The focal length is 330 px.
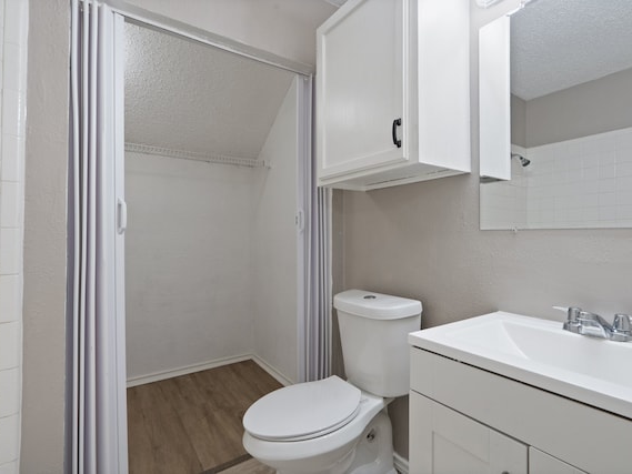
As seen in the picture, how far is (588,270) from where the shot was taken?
36.7 inches

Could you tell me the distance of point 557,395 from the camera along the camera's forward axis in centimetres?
62

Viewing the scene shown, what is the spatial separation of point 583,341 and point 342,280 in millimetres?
1175

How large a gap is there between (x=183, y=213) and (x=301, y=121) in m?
1.39

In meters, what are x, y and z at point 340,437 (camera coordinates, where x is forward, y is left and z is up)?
(1.14, -0.09, -0.69)

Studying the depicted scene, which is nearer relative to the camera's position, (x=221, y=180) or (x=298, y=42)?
(x=298, y=42)

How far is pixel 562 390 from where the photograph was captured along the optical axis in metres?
0.61

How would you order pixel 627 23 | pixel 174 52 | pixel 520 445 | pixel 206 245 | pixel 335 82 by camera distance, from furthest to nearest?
1. pixel 206 245
2. pixel 174 52
3. pixel 335 82
4. pixel 627 23
5. pixel 520 445

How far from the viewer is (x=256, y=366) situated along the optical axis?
109 inches

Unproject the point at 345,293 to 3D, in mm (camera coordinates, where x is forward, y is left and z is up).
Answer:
(1574, -145, -269)

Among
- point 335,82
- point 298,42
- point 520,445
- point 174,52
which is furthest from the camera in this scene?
point 174,52

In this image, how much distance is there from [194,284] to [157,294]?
28 centimetres

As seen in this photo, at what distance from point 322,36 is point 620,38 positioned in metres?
1.05

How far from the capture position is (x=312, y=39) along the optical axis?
171cm

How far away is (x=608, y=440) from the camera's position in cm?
55

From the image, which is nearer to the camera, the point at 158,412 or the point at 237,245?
the point at 158,412

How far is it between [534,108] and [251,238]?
91.3 inches

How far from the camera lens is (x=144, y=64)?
1.97 metres

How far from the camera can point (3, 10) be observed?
3.50 feet

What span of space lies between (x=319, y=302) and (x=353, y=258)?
1.00ft

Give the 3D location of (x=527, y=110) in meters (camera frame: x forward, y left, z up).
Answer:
(1.11, -0.72, 0.43)

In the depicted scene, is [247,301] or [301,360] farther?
[247,301]

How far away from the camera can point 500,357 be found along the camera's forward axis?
0.72 m
